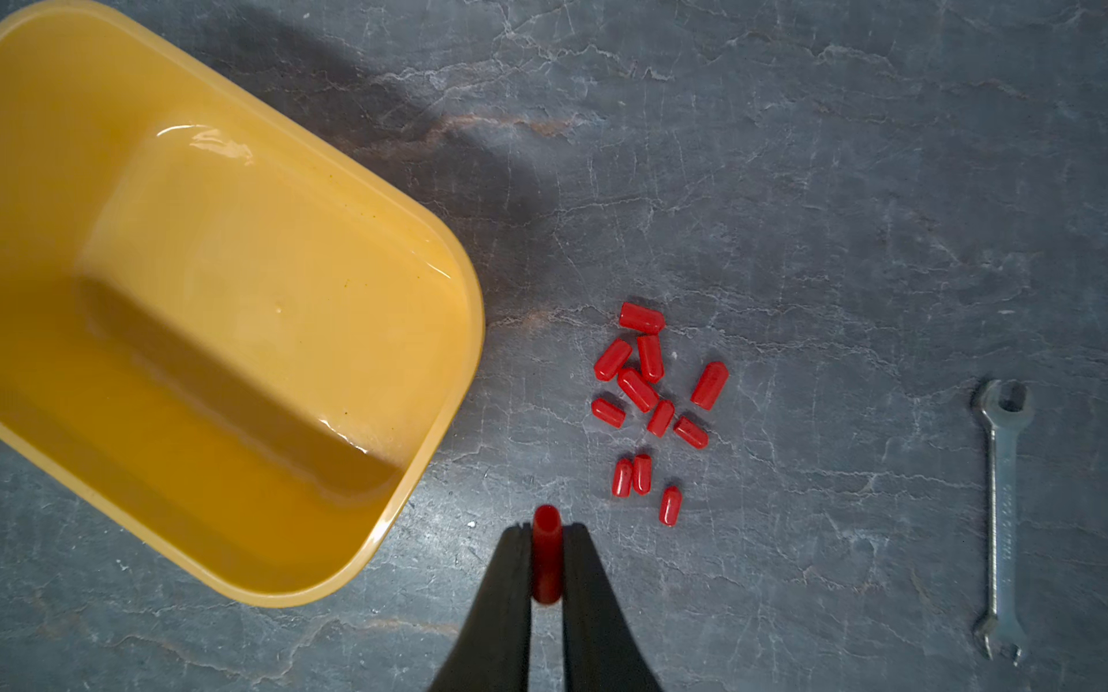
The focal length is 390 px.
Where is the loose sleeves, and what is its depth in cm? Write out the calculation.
Pixel: (637, 390)
Endpoints: (622, 371), (654, 408)
Span in the image = sqrt((654 - 622)^2 + (408 - 371)^2) = 49 px
Real span: about 2.5 cm
Depth = focal length * real span / span in the image = 390 * 2.5 / 49 = 19.9 cm
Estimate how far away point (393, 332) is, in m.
0.214
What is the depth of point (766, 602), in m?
0.209
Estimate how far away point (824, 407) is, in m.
0.209
